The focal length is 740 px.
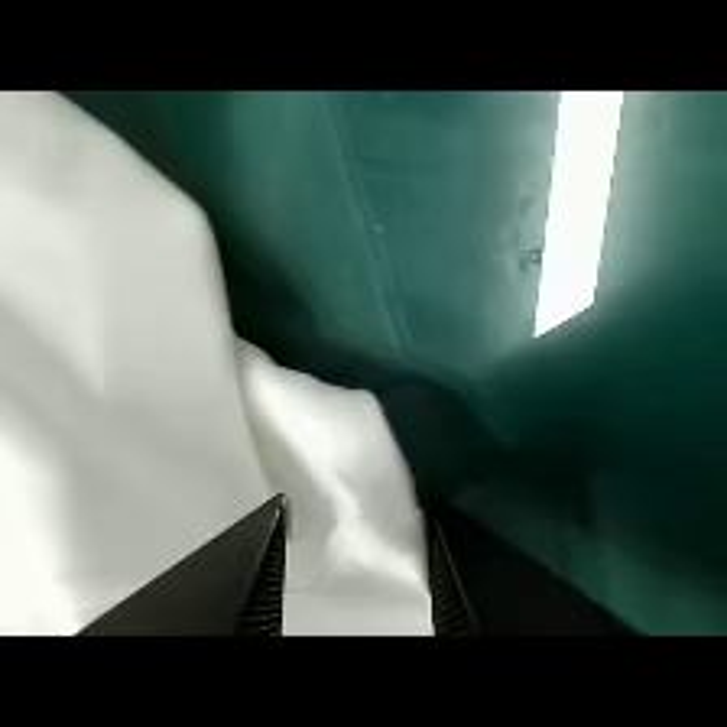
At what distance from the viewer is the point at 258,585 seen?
0.132 metres

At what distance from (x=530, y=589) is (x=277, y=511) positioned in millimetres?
57

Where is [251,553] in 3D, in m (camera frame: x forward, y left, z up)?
(0.133, 0.011, -0.027)

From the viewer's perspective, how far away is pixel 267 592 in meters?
0.142

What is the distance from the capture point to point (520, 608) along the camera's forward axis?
0.109 meters

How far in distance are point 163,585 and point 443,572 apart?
5.2cm

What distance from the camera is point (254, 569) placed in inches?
5.10

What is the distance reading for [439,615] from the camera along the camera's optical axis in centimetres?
14.7

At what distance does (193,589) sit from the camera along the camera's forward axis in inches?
4.63

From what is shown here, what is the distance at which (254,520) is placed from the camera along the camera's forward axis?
0.489 feet

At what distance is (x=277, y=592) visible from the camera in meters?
0.151

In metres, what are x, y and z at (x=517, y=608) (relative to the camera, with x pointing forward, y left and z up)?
(0.109, -0.030, -0.030)

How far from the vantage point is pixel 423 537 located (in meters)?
0.152

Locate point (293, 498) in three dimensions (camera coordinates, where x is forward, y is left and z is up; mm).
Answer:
(156, 5, -20)
